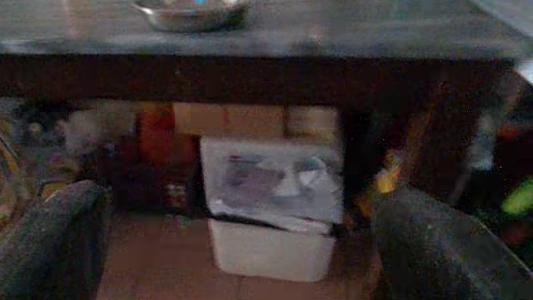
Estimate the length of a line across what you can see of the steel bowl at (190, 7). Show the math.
Actual size: about 13.2 cm
Edges: (136, 7), (247, 7)
Size in pixels = 247 - 136 = 111 px
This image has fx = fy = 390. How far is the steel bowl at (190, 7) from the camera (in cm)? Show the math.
Depth = focal length * actual size / size in pixels = 390 * 13.2 / 111 = 46.4 cm
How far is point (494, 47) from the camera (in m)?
0.399
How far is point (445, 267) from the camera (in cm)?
6.9
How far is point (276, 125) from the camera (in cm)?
101.3
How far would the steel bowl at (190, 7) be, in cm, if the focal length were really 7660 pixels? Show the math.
Depth = focal length * actual size / size in pixels = 7660 * 13.2 / 111 = 910.9 cm
